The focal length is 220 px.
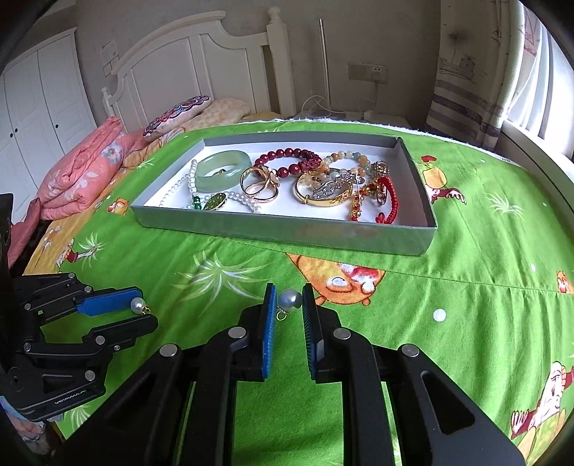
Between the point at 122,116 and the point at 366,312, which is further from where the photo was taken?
the point at 122,116

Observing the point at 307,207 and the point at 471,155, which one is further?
the point at 471,155

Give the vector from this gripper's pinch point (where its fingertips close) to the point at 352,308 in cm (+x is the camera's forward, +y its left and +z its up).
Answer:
(0.5, -4.0, -1.0)

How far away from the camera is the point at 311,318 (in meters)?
0.090

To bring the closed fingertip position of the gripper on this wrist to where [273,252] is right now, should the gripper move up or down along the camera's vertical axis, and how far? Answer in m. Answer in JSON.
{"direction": "up", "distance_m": 0.024}

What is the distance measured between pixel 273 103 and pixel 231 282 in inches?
41.60

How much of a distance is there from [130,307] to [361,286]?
0.621ft

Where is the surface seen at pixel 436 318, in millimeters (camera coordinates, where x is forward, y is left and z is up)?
(116, -99, -55)

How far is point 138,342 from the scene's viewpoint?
0.413 ft

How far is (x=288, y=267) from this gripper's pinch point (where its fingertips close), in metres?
0.036

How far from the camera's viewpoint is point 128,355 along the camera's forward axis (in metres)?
0.118

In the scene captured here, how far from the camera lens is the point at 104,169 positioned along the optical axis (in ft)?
2.438

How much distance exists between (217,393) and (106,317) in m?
0.176

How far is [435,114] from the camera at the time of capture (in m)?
0.547

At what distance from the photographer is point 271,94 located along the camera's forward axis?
91.7cm

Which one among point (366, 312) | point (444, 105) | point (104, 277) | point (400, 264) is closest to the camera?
point (366, 312)

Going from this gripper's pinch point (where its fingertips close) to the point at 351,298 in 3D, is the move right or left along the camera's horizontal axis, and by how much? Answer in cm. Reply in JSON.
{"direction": "right", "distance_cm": 4.0}

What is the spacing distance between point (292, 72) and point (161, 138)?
671 mm

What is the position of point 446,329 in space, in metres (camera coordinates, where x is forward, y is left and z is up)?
(0.109, -0.104, -0.061)

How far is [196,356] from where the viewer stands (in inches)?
2.79

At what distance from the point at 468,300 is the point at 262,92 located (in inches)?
44.43

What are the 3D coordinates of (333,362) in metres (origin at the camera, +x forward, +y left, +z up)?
(0.069, -0.016, -0.045)

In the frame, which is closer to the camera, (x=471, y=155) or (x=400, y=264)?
(x=400, y=264)

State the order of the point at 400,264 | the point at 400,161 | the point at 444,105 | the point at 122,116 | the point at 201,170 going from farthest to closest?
the point at 122,116
the point at 444,105
the point at 201,170
the point at 400,161
the point at 400,264

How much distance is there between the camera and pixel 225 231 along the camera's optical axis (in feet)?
0.600

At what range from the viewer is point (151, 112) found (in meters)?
1.110

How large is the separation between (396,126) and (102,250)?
0.972 meters
